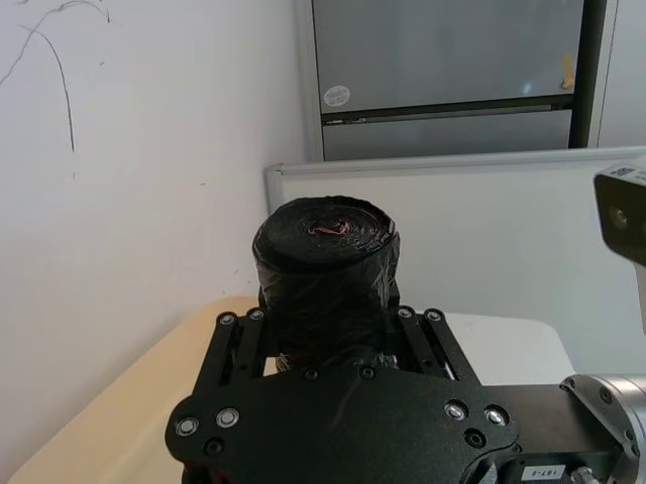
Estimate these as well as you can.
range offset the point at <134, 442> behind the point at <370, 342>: 27.0 cm
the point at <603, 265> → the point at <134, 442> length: 83.9 cm
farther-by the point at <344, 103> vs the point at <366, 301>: 111.7 cm
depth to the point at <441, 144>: 124.6 cm
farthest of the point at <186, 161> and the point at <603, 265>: the point at <603, 265>
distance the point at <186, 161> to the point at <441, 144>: 92.7 cm
